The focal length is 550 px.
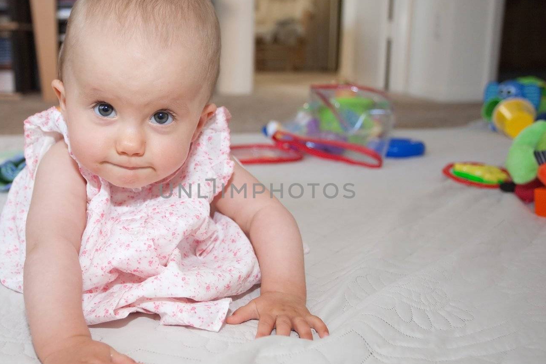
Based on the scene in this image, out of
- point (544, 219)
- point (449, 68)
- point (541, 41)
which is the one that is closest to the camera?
point (544, 219)

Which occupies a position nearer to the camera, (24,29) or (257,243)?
(257,243)

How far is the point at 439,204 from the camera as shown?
102 cm

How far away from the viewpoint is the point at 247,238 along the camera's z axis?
734 millimetres

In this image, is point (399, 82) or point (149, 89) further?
point (399, 82)

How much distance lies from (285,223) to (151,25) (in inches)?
11.2

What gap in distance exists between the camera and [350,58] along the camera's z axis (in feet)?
14.9

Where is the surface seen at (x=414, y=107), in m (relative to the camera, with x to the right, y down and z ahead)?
(0.70, -0.37, 2.72)

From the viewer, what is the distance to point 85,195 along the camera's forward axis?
0.65 m

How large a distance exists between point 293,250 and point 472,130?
144cm

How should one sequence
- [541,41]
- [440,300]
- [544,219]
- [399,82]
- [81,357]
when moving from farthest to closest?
[541,41] > [399,82] > [544,219] > [440,300] > [81,357]

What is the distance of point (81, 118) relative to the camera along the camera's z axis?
0.55 m

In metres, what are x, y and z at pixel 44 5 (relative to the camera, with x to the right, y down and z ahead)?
(-1.18, -0.91, 2.82)

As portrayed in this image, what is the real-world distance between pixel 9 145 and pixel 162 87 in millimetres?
1109

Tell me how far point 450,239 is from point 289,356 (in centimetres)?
44

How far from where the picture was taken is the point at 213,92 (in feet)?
2.05

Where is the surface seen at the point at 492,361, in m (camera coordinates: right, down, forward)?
(0.20, 0.16, 0.50)

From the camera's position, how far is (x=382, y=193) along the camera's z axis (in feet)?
3.63

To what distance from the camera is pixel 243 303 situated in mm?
652

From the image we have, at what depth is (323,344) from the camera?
493 millimetres

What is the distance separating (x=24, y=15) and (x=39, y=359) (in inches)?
122

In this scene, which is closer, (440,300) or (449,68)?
(440,300)

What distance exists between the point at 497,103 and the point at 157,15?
1590 millimetres
